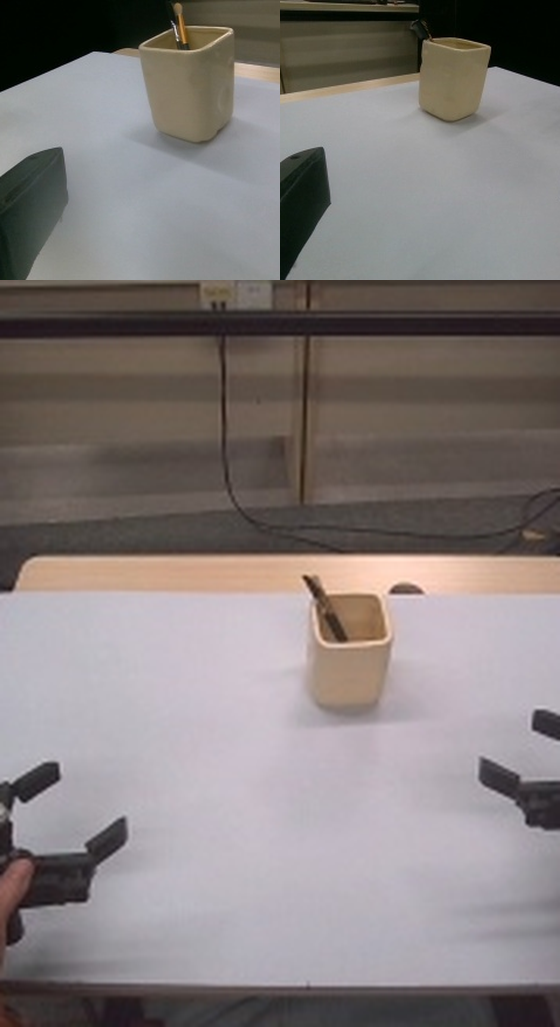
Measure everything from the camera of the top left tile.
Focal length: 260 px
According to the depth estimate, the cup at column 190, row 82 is 24.0 cm from the camera.
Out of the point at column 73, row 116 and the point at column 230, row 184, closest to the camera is the point at column 230, row 184.
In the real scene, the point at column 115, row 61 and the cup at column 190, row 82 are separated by 38.5 cm, point to point.
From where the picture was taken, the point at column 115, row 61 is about 58.9 cm away.
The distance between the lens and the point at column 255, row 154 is 25.8 cm.
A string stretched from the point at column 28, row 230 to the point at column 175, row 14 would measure 28.9 cm.
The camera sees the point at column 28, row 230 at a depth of 7.1 cm.
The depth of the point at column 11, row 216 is 6.5 cm.
